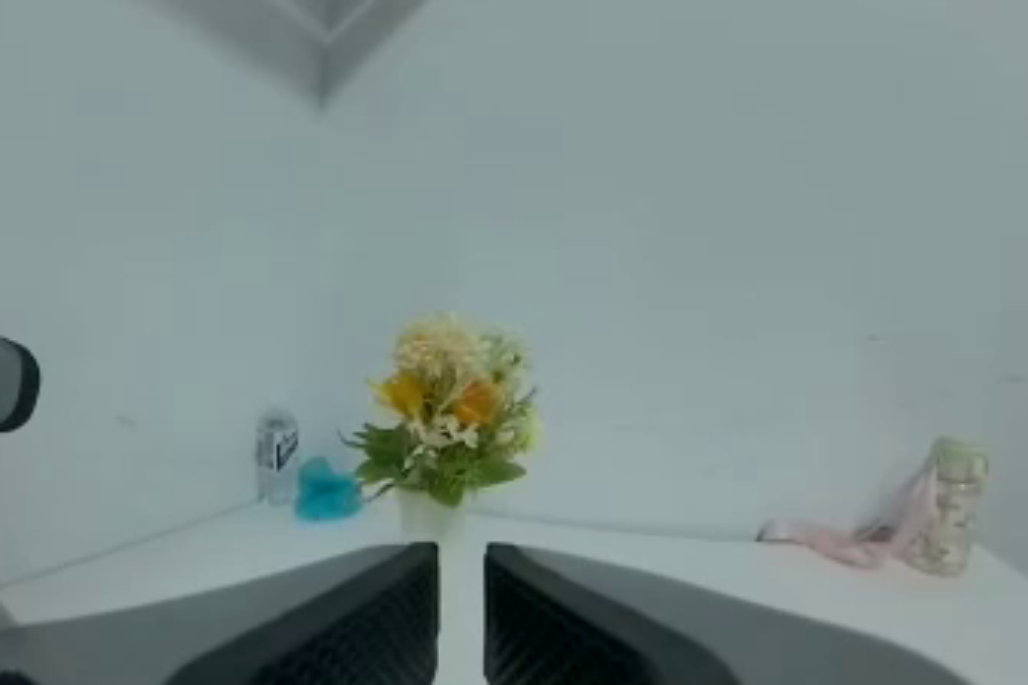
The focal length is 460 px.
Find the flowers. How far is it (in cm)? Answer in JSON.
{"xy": [448, 415], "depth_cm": 28.3}
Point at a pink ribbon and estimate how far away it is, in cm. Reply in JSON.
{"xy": [831, 543], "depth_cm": 54.9}
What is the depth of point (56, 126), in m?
0.449
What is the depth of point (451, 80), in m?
0.825
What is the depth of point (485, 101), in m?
0.798
